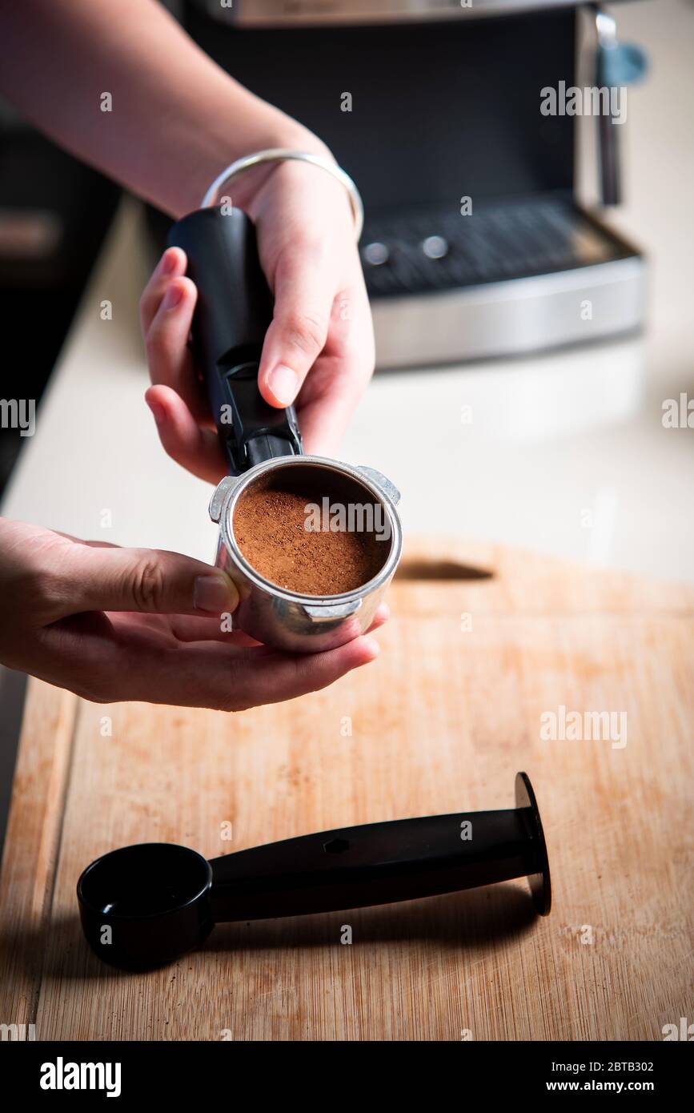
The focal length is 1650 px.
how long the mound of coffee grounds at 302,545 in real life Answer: Around 50 millimeters
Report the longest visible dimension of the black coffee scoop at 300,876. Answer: Around 164 millimeters
